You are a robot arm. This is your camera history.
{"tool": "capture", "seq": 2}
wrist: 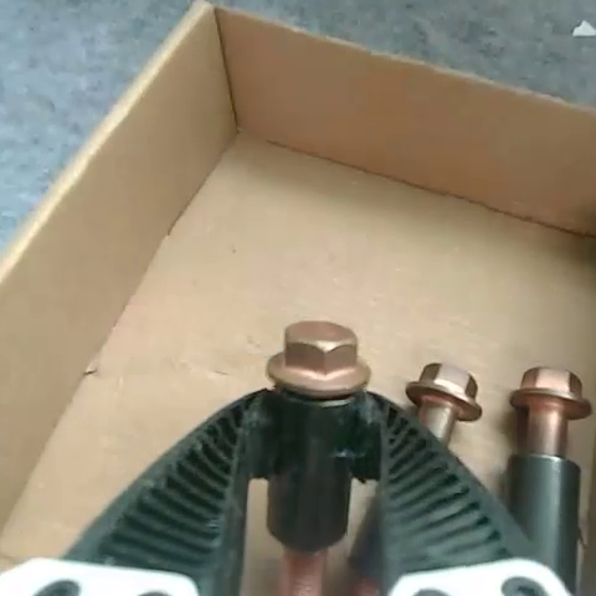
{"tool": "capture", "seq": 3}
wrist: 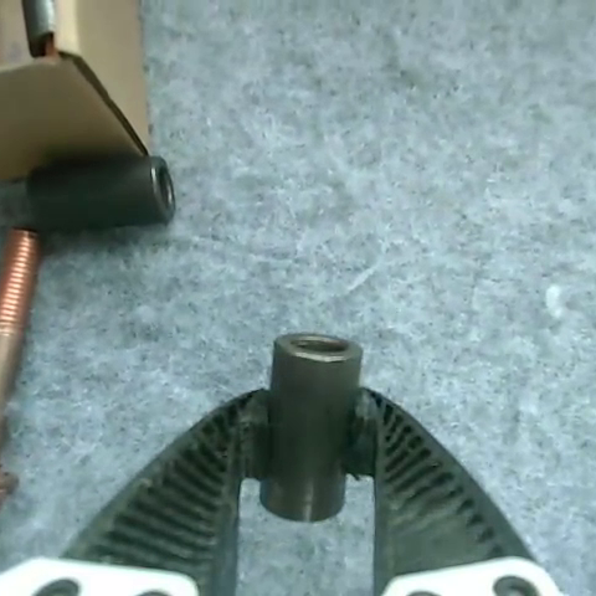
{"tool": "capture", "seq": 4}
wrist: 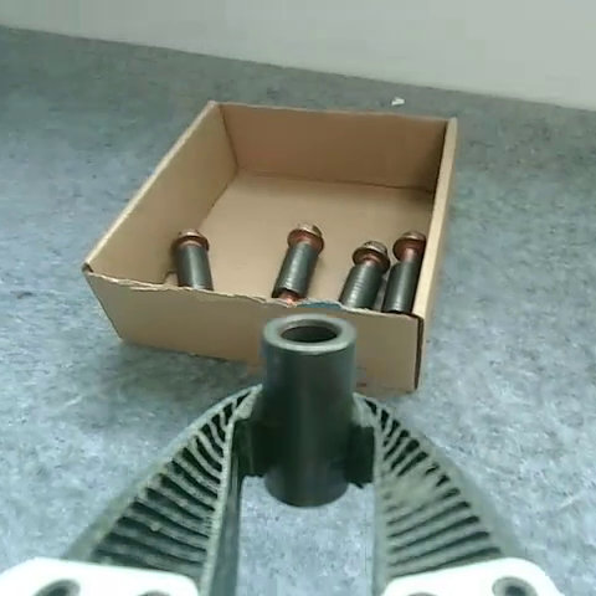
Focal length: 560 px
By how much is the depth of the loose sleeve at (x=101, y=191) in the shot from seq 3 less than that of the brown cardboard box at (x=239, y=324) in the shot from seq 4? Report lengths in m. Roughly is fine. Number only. 0.10
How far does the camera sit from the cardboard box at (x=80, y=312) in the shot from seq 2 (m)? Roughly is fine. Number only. 0.15
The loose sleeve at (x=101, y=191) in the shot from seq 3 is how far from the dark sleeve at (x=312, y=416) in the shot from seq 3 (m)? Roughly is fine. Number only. 0.09
